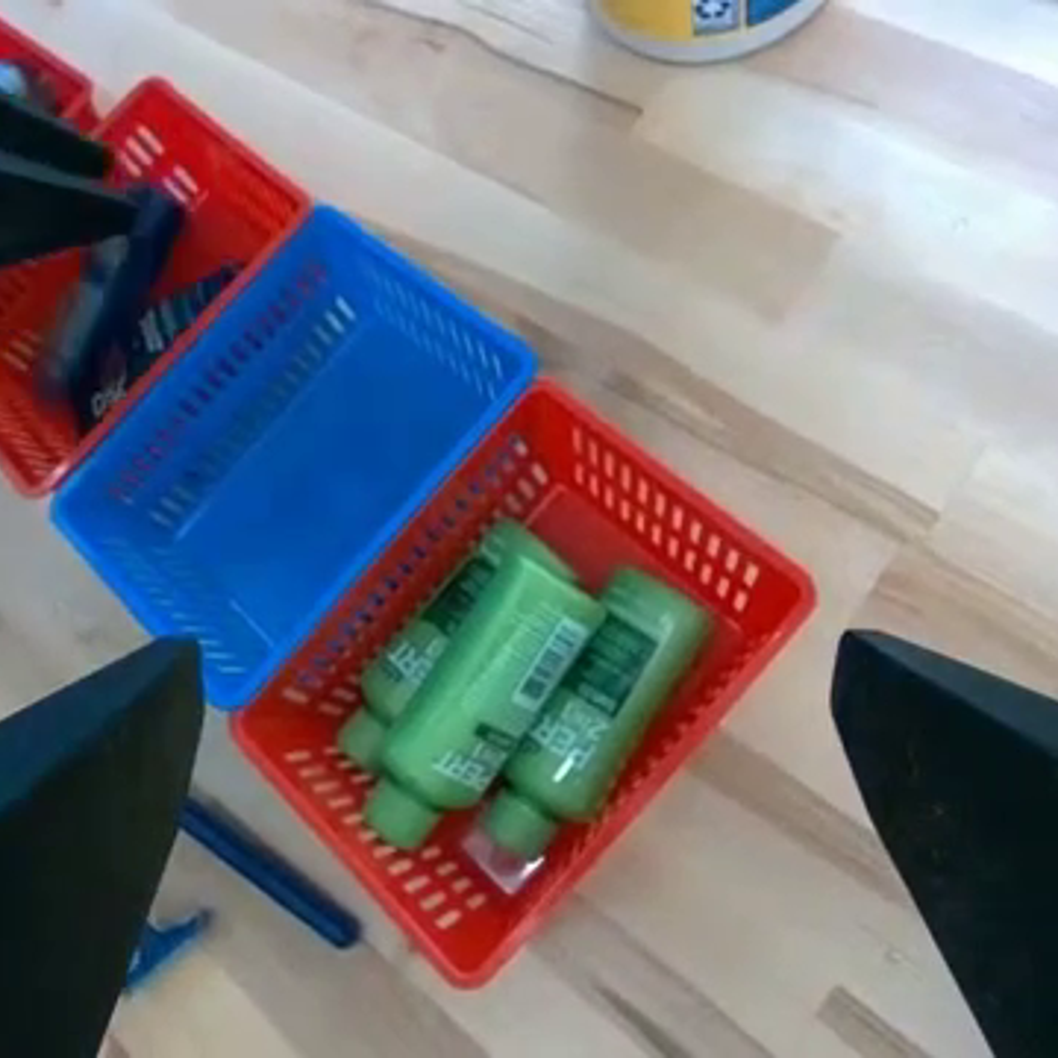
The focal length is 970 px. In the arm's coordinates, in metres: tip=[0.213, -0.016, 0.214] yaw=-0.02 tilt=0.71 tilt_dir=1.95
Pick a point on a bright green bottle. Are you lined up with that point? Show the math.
Bright green bottle: at (401, 671)
Going straight down, the gripper lands at: (688, 760)
Gap right in the picture: about -0.095 m
Gap up in the picture: about 0.031 m
Picture right, in the arm's axes = (cos(yaw), sin(yaw)) = (cos(-0.02), sin(-0.02)) = (1.000, -0.020)
Picture up, in the arm's axes = (-sin(yaw), cos(yaw)) = (0.020, 1.000)
Move = gap right * picture right + gap up * picture up = -0.095 * (1.000, -0.020) + 0.031 * (0.020, 1.000) = (-0.094, 0.033) m
Goal = tip + move = (0.213, -0.016) + (-0.094, 0.033) = (0.119, 0.017) m
Distance to move = sqrt((-0.094)^2 + 0.033^2) = 0.100 m
Lined up (within 0.02 m)? 0.100 >= 0.02, so no
